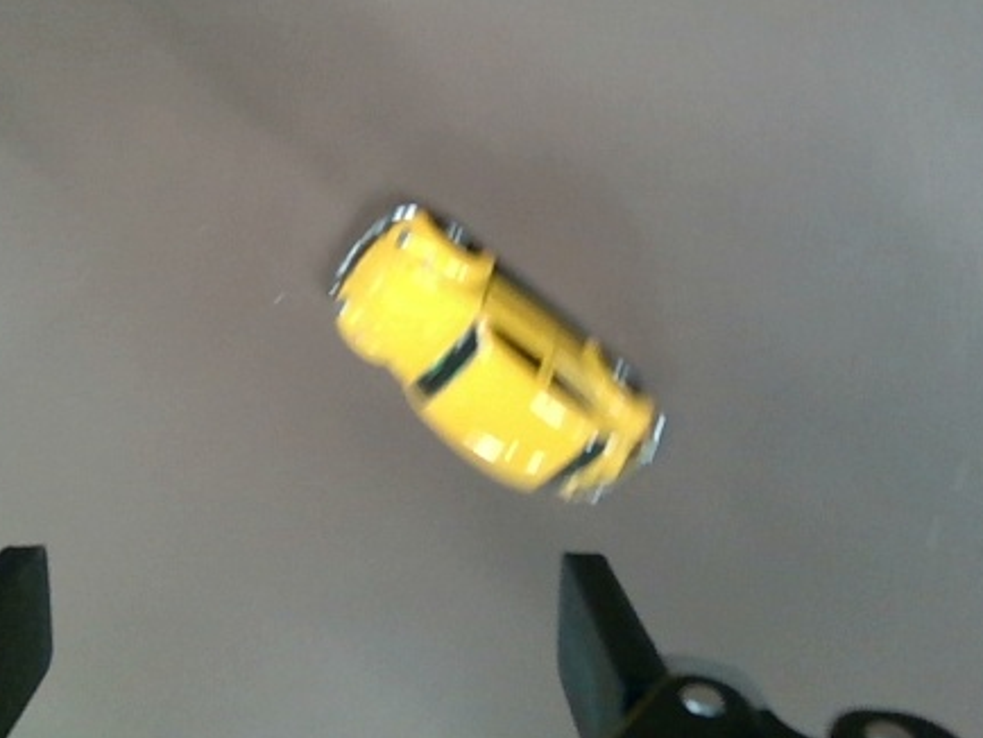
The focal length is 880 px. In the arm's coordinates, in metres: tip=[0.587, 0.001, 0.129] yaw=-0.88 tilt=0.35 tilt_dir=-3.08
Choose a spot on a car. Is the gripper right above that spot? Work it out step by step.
Car: at (499, 349)
Where the gripper would land: (403, 320)
Offset right in the picture ≈ 0.029 m
Offset up in the picture ≈ -0.004 m
Picture right, in the arm's axes = (cos(yaw), sin(yaw)) = (cos(-0.88), sin(-0.88)) = (0.637, -0.771)
Picture up, in the arm's axes = (-sin(yaw), cos(yaw)) = (0.771, 0.637)
Move = offset right × picture right + offset up × picture up = 0.029 × (0.637, -0.771) + (-0.004) × (0.771, 0.637) = (0.015, -0.025) m
New position = tip + move = (0.587, 0.001) + (0.015, -0.025) = (0.602, -0.024) m
Length of the move = √(0.015² + (-0.025)²) = 0.029 m
Lined up (within 0.02 m)? 0.029 ≥ 0.02, so no
